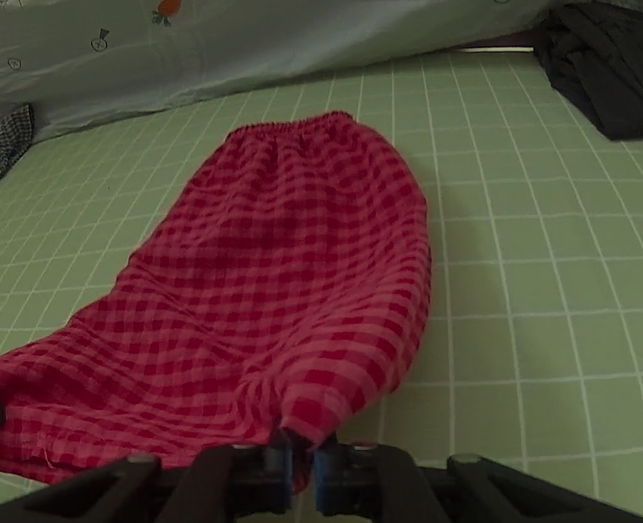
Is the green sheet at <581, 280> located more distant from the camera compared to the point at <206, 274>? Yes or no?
No.
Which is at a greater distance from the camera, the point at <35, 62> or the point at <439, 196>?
The point at <35, 62>.
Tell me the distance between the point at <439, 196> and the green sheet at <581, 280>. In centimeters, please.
13.3 cm.
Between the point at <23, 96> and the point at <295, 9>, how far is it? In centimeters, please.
51.9 cm.
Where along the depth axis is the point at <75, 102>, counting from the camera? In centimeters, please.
69.6 cm.
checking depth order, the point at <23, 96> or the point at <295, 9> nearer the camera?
The point at <295, 9>.
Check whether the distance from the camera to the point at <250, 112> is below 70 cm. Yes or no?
Yes.
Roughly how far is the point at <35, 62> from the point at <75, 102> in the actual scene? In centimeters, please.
10.7 cm.
